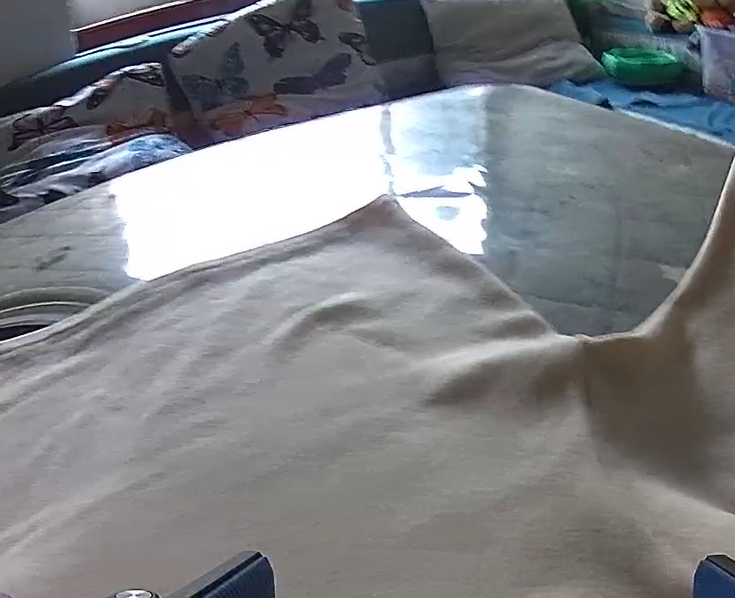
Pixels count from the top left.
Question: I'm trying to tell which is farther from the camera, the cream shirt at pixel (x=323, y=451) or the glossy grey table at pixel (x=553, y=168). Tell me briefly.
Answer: Farther: the glossy grey table

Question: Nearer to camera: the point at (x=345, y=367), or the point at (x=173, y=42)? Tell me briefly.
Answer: The point at (x=345, y=367).

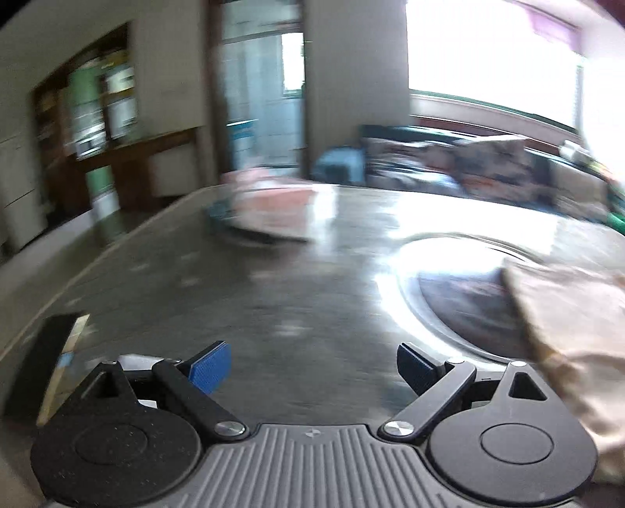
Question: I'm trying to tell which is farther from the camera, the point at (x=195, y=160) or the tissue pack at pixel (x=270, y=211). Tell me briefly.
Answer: Farther: the point at (x=195, y=160)

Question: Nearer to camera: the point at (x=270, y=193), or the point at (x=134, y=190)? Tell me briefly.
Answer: The point at (x=270, y=193).

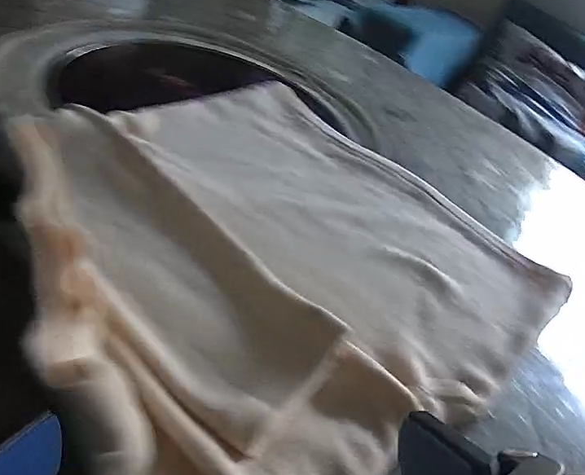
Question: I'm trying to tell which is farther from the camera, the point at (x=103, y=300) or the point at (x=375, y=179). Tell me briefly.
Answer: Farther: the point at (x=375, y=179)

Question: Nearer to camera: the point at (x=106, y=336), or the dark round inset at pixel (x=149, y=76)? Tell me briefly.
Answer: The point at (x=106, y=336).

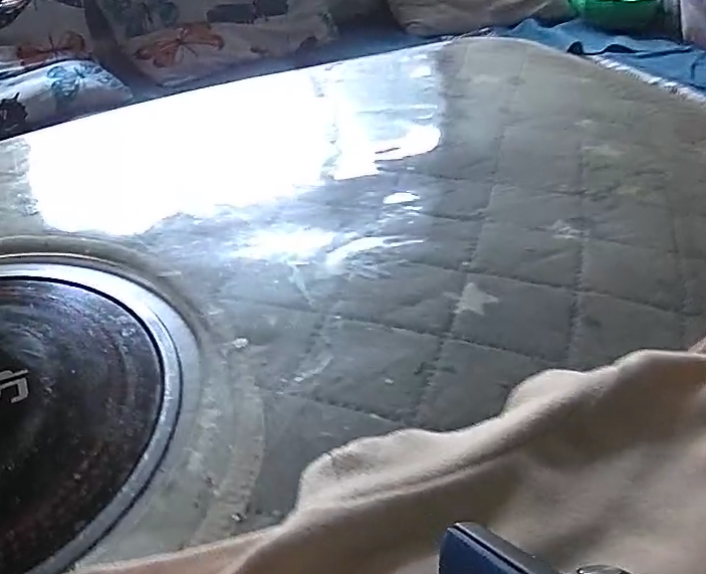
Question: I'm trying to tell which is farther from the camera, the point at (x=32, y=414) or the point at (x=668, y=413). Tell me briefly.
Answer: Farther: the point at (x=32, y=414)

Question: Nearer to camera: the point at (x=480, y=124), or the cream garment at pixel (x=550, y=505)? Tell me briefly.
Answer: The cream garment at pixel (x=550, y=505).

